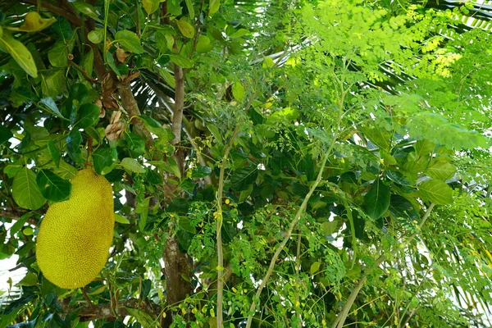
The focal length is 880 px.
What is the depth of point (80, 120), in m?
2.796
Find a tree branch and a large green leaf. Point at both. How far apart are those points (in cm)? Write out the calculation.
Tree branch: at (119, 310), depth ≈ 364.1 cm
Large green leaf: at (27, 190), depth ≈ 281.5 cm
Gap across the image ≈ 55.1 cm
Depth gap = 364.1 - 281.5 = 82.6 cm
Straight-line distance = √(gap across the image² + depth gap²) = √(55.1² + 82.6²) = 99.3 cm
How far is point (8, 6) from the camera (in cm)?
309.2
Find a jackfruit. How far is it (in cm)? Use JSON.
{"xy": [77, 233], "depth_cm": 286.2}
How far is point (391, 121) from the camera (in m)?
2.776
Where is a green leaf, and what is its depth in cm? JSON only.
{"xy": [34, 23], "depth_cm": 240.8}
